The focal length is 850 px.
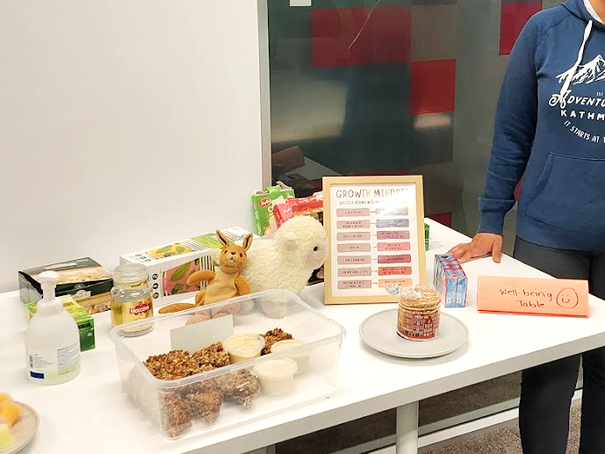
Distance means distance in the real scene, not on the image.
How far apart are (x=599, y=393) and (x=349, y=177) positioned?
33.9 inches

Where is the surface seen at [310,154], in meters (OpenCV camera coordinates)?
(0.02, -0.19, 2.29)

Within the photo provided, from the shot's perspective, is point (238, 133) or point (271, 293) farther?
point (238, 133)

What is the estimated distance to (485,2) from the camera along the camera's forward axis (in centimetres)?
248

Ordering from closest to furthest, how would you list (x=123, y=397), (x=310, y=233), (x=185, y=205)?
(x=123, y=397) < (x=310, y=233) < (x=185, y=205)

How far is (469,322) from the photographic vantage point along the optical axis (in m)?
1.72

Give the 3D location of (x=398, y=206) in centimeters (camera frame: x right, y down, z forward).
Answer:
(21, -4, 182)

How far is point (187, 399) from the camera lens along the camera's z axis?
135cm

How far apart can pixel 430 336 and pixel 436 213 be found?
1.04m

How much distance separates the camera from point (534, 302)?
1736mm

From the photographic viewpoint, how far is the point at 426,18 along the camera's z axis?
2.38 meters

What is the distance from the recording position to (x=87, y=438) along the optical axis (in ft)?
4.44

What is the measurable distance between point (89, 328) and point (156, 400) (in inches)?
14.5

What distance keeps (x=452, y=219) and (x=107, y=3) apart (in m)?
1.25

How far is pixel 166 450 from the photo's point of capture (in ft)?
4.30

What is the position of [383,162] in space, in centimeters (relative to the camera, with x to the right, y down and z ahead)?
(23, -19, 244)

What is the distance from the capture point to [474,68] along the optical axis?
2523mm

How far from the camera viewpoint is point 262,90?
212cm

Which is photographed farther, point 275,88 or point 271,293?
point 275,88

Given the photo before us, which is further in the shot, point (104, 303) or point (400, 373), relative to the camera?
point (104, 303)

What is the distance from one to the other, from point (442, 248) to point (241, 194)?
52 cm

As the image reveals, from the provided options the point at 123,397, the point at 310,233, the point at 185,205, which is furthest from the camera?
the point at 185,205

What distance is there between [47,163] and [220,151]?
41 centimetres
